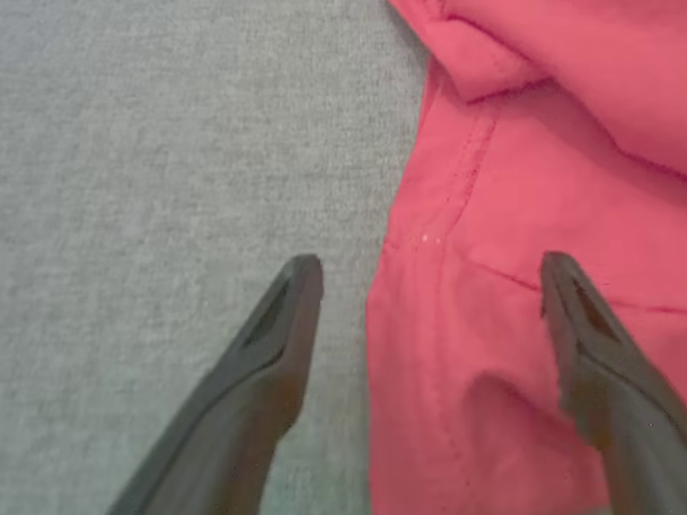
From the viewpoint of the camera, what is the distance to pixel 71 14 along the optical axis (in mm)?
183

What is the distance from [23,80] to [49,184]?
1.69 inches

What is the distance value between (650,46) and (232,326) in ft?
0.395

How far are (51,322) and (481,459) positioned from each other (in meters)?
0.094

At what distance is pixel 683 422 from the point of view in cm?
6.5

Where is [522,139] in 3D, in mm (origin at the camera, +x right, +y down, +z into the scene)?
(45, -30, 134)

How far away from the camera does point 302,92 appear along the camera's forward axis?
154 millimetres

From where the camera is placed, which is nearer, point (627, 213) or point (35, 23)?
point (627, 213)

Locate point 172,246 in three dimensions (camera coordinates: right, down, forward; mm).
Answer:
(-38, -3, 133)

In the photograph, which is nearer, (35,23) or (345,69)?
(345,69)

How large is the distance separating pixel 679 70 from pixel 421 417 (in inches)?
3.95

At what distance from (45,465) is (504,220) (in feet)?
0.339

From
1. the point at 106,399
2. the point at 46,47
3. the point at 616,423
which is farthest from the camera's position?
the point at 46,47

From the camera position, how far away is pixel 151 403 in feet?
0.382

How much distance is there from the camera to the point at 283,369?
0.267ft

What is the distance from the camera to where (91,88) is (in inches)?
6.40

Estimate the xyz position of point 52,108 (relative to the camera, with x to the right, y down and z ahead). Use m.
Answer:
(-0.079, -0.041, 0.160)

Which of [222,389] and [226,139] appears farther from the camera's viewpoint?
[226,139]

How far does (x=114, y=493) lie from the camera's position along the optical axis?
0.110 meters

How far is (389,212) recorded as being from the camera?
0.431ft

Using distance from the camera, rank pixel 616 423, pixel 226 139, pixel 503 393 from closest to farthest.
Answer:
pixel 616 423 < pixel 503 393 < pixel 226 139

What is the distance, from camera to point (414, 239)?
0.121m

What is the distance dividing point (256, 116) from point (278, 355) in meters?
0.088
